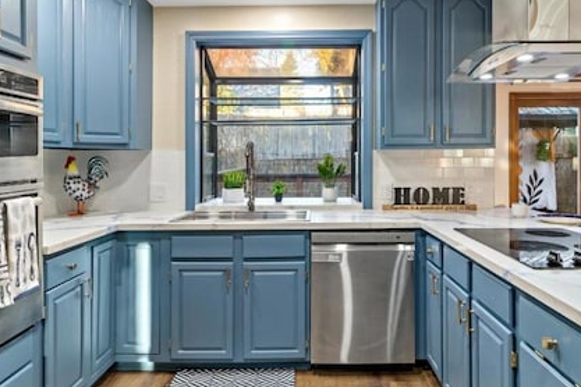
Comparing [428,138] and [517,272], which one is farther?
[428,138]

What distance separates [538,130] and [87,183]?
11.0 ft

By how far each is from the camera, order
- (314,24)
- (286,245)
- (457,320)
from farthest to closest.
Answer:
(314,24), (286,245), (457,320)

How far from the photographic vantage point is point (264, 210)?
3612 millimetres

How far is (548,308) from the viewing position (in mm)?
1421

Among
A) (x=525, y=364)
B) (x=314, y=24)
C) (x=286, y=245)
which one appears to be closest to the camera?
(x=525, y=364)

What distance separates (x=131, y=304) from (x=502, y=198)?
2.66 m

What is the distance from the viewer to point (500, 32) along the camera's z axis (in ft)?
7.16

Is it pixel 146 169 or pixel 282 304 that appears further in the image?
pixel 146 169

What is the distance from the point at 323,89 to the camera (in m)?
3.79

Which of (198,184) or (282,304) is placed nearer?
(282,304)

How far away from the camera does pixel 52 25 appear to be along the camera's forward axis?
9.08ft

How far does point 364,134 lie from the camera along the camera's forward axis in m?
3.56

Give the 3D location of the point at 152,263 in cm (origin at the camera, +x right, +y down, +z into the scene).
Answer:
(-84, 42, 300)

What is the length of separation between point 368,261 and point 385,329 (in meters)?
0.43

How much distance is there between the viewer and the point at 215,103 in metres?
3.85

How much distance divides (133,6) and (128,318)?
2.05m

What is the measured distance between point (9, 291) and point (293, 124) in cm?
241

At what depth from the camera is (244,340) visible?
3.01 meters

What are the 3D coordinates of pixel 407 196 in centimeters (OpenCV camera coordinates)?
(87, 2, 355)

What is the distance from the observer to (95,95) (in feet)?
10.1

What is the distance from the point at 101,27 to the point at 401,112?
208 cm

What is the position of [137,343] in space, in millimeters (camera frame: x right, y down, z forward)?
(-925, 900, 3022)
